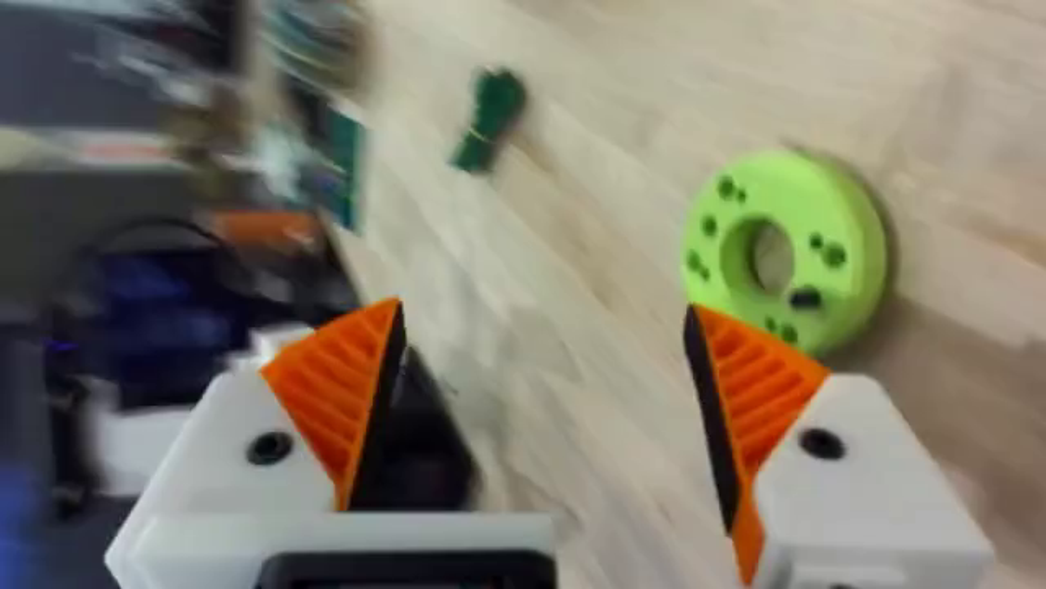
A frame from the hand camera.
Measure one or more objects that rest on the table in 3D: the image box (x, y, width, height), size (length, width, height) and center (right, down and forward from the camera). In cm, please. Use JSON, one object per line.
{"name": "lime green ring", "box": [682, 151, 205, 204], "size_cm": [8.5, 7.2, 2.5], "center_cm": [10.9, -2.2, 24.8]}

